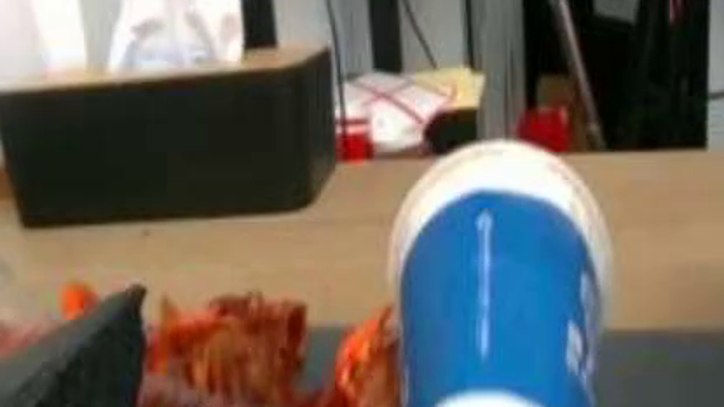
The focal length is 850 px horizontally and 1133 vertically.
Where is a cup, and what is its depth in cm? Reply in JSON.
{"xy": [501, 365], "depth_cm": 26.1}
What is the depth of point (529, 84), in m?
2.69
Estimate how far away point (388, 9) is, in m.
1.31
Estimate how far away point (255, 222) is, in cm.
59.3
